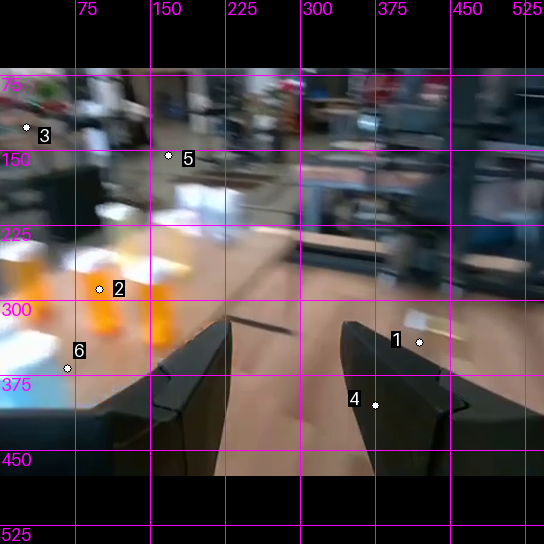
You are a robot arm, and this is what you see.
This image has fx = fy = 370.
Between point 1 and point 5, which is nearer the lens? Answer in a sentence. It's point 1.
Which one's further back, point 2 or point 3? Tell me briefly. point 3
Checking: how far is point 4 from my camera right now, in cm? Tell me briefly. About 8.4 cm.
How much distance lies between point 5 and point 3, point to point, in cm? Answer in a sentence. My estimate is 238.9 cm.
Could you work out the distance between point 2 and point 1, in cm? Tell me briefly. Somewhere around 42.7 cm.
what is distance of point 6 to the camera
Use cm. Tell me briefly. Approximately 24.3 cm.
